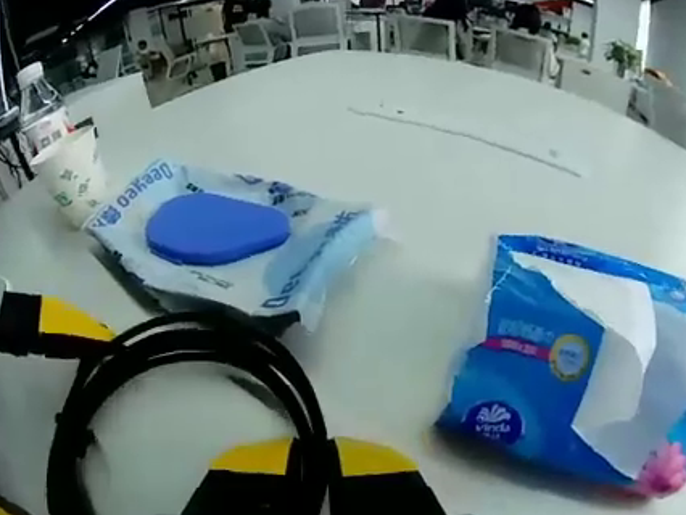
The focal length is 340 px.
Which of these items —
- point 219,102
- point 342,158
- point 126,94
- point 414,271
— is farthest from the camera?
point 126,94

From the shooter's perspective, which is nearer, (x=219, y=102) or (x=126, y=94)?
(x=219, y=102)

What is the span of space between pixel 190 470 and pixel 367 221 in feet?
0.535

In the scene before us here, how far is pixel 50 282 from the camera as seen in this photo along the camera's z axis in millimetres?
203

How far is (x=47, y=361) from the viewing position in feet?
0.484

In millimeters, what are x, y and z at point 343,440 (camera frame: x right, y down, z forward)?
(1, 59, 100)

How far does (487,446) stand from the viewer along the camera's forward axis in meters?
0.121

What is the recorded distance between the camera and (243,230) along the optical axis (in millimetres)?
208

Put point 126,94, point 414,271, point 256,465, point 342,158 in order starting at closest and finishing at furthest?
point 256,465 < point 414,271 < point 342,158 < point 126,94

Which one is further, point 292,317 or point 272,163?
point 272,163

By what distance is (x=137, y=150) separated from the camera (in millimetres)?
398

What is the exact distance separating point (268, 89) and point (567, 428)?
65.4 centimetres

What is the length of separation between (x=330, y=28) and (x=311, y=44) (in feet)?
0.791

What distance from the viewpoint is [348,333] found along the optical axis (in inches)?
6.60

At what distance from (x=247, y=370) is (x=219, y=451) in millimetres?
40

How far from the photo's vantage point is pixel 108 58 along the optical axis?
1.808m

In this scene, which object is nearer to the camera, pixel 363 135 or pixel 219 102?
pixel 363 135

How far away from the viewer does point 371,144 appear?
343 millimetres

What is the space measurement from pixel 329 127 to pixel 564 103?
0.585m

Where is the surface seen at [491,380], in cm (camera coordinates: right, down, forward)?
(5.4, 4.2, 10.7)

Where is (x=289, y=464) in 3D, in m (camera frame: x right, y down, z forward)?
(-0.014, 0.058, 0.083)

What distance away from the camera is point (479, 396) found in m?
0.107

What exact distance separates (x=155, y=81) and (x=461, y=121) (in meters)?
4.338
